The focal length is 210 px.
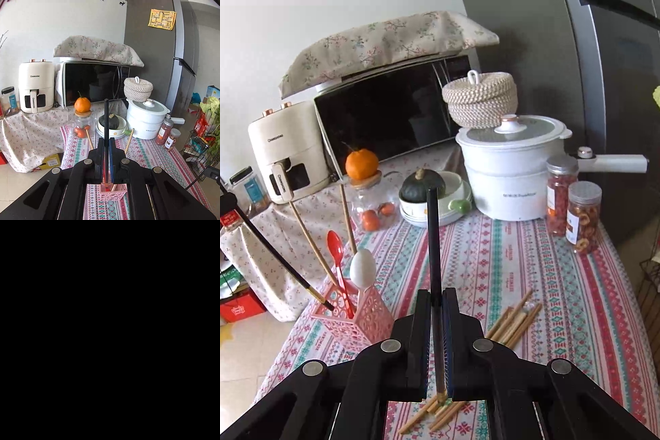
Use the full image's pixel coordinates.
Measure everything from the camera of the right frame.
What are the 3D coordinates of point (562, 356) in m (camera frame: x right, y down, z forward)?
(0.163, 0.178, 0.262)

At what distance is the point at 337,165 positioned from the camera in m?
0.654

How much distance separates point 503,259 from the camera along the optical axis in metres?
0.445

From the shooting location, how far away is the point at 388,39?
0.518 meters

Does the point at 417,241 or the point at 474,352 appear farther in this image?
the point at 417,241

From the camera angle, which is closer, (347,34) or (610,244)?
(610,244)

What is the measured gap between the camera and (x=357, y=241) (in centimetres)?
59.6

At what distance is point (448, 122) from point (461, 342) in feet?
2.375

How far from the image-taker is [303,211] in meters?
0.717

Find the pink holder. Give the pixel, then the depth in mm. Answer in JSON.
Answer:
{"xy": [354, 320], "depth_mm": 271}

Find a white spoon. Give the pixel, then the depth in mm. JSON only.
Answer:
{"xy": [363, 267], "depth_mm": 301}

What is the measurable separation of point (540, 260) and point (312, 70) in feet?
2.212

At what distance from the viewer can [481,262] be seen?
45.2 cm

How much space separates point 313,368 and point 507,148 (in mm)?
427

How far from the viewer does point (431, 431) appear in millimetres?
216

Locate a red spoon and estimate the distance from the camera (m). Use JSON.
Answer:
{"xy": [335, 249], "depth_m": 0.341}

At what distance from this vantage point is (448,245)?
1.685 ft

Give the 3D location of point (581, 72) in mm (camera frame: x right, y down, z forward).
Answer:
(362, -380, 474)

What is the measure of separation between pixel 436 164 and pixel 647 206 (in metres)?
0.845
